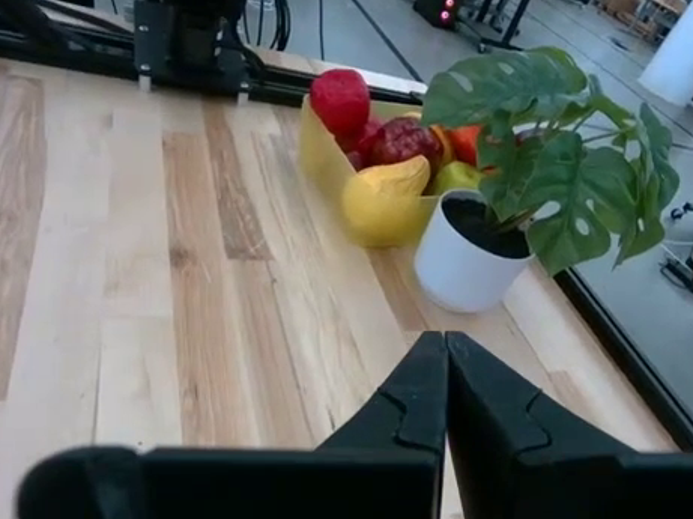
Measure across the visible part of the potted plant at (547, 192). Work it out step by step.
Actual size: about 16.3 cm
Opposite edges: (547, 48), (547, 271)
Size in the image = 271 - 48 = 223 px
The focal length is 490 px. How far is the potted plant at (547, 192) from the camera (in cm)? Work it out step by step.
Distance from the camera = focal length * actual size / size in the image = 490 * 16.3 / 223 = 35.8 cm
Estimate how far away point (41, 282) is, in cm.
32.7
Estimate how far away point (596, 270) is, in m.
2.439
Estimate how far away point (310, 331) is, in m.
0.381
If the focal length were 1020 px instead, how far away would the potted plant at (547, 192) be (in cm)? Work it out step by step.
Distance from the camera = focal length * actual size / size in the image = 1020 * 16.3 / 223 = 74.6 cm
